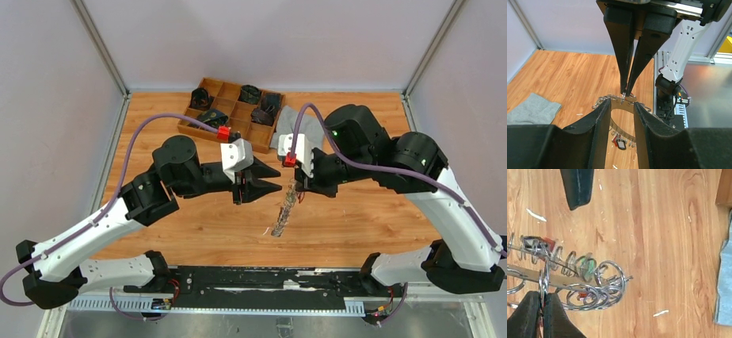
[INFO] distance camera to the spot at <565, 236>: 49.0 centimetres
[INFO] direct distance the spot at <701, 240>–the spot at <672, 193>: 8.8 centimetres
[INFO] viewer distance to the spot at <681, 237>: 54.8 centimetres
[INFO] the spot at <672, 193> observed depth: 54.0 centimetres
[INFO] the spot at <522, 316> z-depth: 10.7 centimetres
